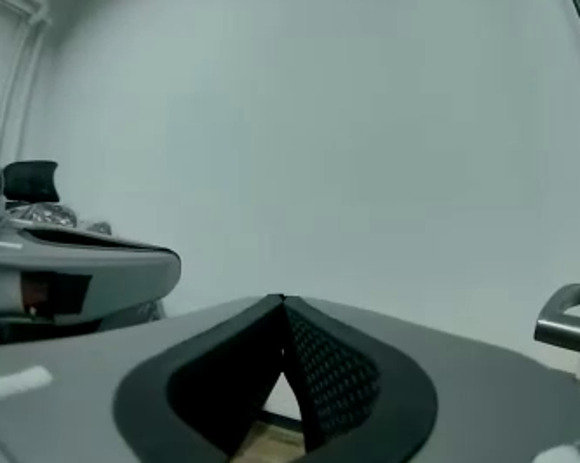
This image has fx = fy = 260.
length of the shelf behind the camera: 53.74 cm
(1) In this picture, how far from the camera is the point at [269, 148]?
Solution: around 0.973 m
(2) What's the distance to the white wall near [338, 82] from the camera position?
Solution: around 0.849 m
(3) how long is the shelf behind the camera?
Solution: 53.74 cm
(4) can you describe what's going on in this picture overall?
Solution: the view looks out over a gripper with dark, textured fingers meeting in a point, with a big plain pale wall behind it. on the left there's a rounded grey object with some dark and shiny stuff on top, and a curved metallic piece pokes in at the right edge. nothing seems to be held in the gripper.
(5) So how far away from us is the point at [439, 258] in this picture?
Solution: around 0.811 m
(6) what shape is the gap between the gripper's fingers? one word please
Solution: triangular
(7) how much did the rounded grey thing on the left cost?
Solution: there's no way to tell its price from a photo.
